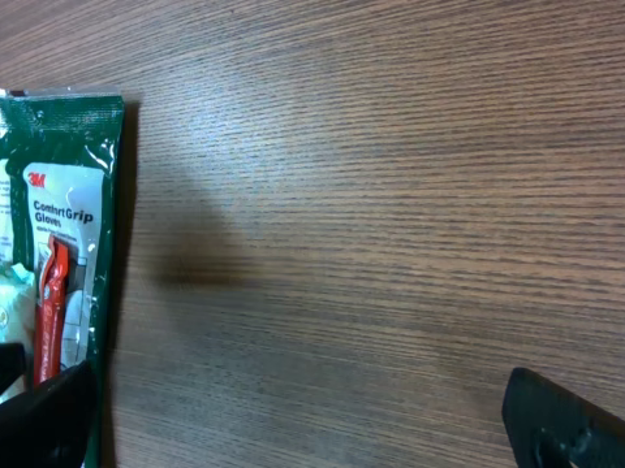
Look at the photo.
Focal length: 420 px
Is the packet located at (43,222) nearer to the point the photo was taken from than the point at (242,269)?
no
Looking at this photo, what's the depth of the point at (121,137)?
225 mm
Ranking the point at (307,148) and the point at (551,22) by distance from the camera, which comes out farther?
the point at (307,148)
